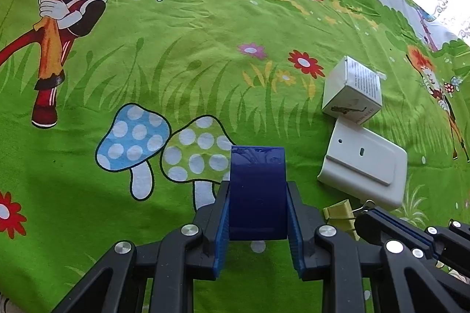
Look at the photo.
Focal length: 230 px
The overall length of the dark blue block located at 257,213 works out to 4.7 cm.
